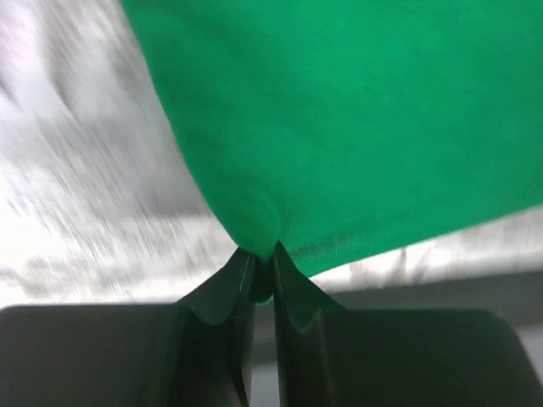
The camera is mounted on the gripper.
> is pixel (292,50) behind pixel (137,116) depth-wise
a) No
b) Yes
a)
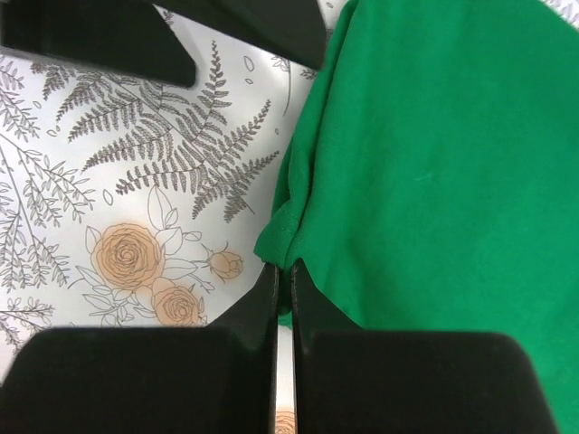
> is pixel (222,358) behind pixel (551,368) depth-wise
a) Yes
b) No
b)
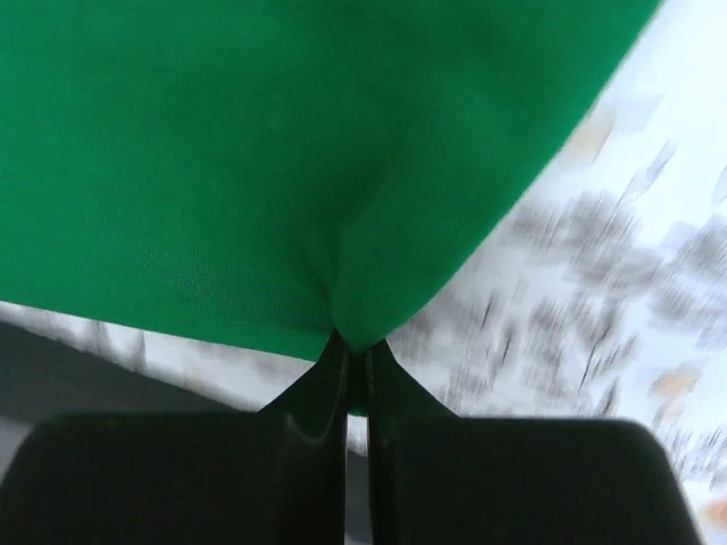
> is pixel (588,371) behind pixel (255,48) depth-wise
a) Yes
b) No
a)
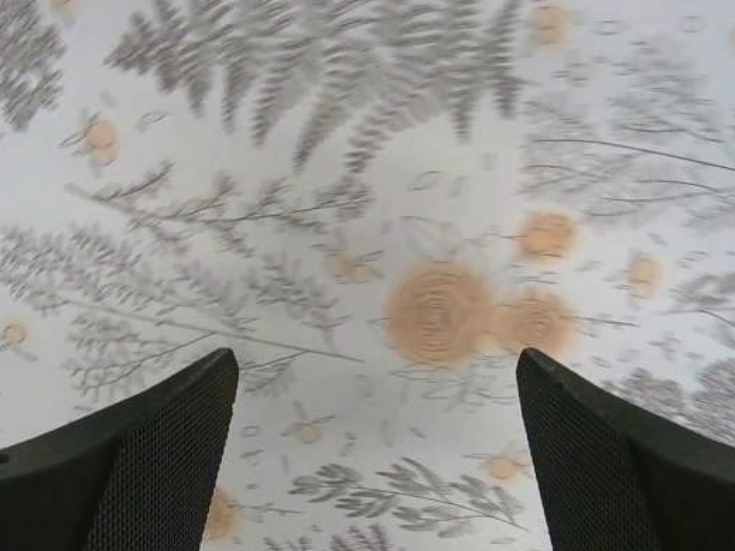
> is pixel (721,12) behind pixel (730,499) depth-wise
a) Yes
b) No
a)
